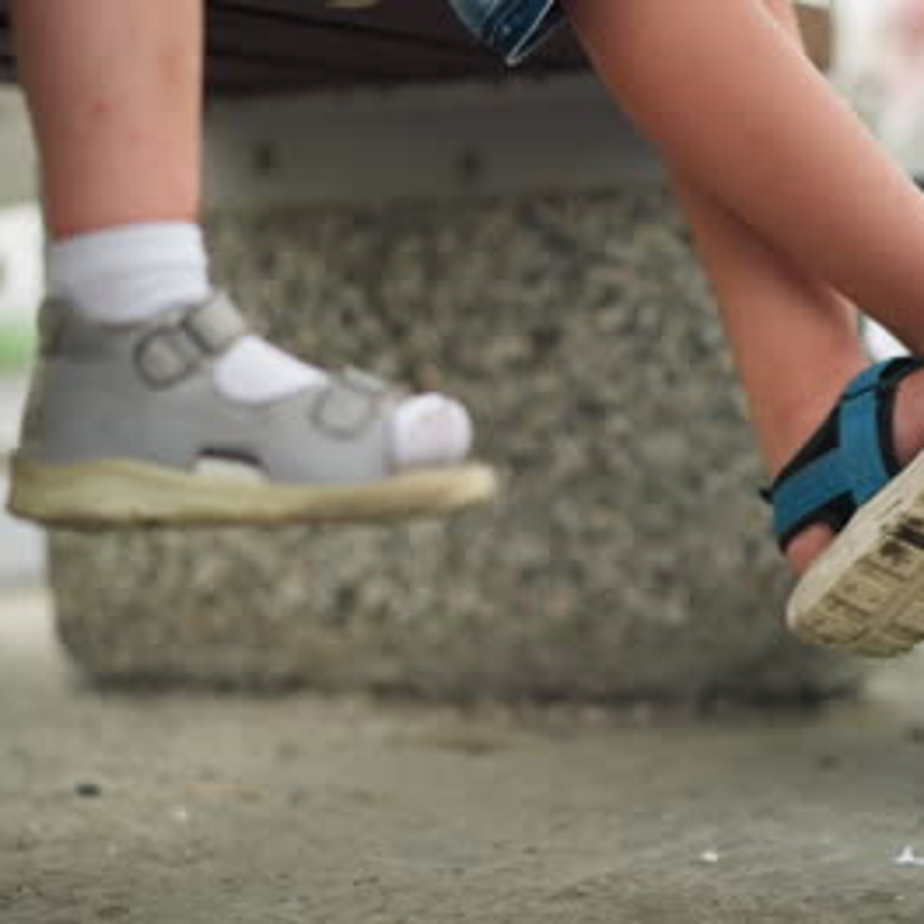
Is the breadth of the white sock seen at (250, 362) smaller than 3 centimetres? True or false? False.
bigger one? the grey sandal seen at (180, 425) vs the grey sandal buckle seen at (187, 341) grey sandal
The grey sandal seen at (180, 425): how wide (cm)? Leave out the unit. 9
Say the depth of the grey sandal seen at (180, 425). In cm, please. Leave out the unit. 108
